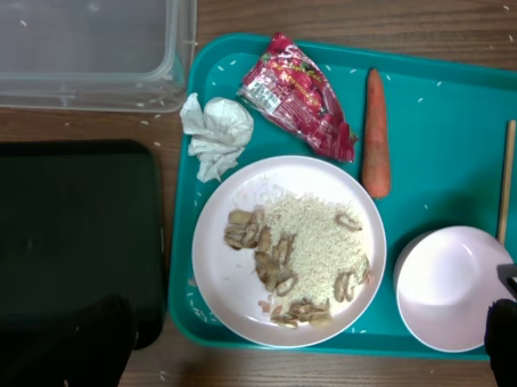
Which direction, right or left, is a sideways-moving arm going if it passes over the white tissue before the orange carrot?
Right.
When the white tissue is pulled away from the orange carrot, which side of the white tissue goes last, right or left?
Right.
If the robot collected items in top-down order as shown in the photo, which of the crinkled red snack wrapper or the orange carrot would be collected earlier?
The crinkled red snack wrapper.
In the picture, is moving to the tray at (445, 125) from the centre a move towards or away from the left edge?
Away from.
